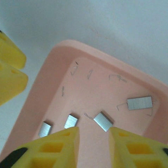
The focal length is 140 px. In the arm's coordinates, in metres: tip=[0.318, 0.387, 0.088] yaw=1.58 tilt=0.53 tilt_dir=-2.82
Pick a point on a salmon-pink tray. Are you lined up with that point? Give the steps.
Salmon-pink tray: at (51, 70)
Going straight down, the gripper lands at: (104, 114)
Gap right in the picture ≈ -0.054 m
Gap up in the picture ≈ 0.049 m
Picture right, in the arm's axes = (cos(yaw), sin(yaw)) = (cos(1.58), sin(1.58)) = (-0.009, 1.000)
Picture up, in the arm's axes = (-sin(yaw), cos(yaw)) = (-1.000, -0.009)
Move = gap right × picture right + gap up × picture up = -0.054 × (-0.009, 1.000) + 0.049 × (-1.000, -0.009) = (-0.049, -0.054) m
New position = tip + move = (0.318, 0.387) + (-0.049, -0.054) = (0.269, 0.333) m
Length of the move = √((-0.049)² + (-0.054)²) = 0.073 m
Lined up (within 0.02 m)? 0.073 ≥ 0.02, so no
